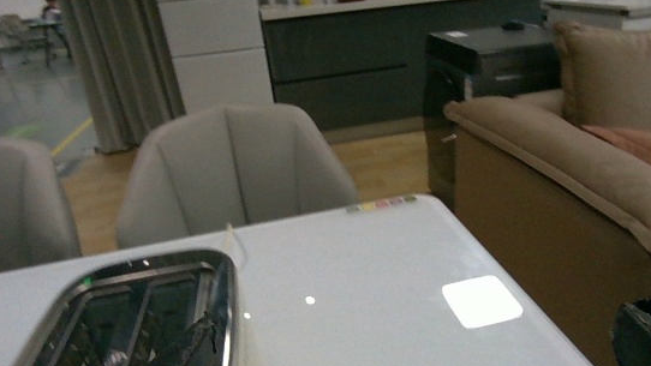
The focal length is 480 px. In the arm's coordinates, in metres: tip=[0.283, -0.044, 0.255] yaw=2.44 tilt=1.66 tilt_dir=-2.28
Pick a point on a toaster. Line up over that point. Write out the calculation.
Toaster: pixel (126, 365)
Spot straight below the gripper: below the picture
Error right in the picture ≈ -0.179 m
Error up in the picture ≈ 0.164 m
Picture right, in the arm's axes = (cos(yaw), sin(yaw)) = (cos(2.44), sin(2.44)) = (-0.764, 0.645)
Picture up, in the arm's axes = (-sin(yaw), cos(yaw)) = (-0.645, -0.764)
Move = error right * picture right + error up * picture up = -0.179 * (-0.764, 0.645) + 0.164 * (-0.645, -0.764) = (0.031, -0.241) m
Goal = tip + move = (0.283, -0.044) + (0.031, -0.241) = (0.314, -0.285) m
Length of the move = sqrt(0.031^2 + (-0.241)^2) = 0.243 m
Lined up already (within 0.02 m)? 0.243 >= 0.02, so no
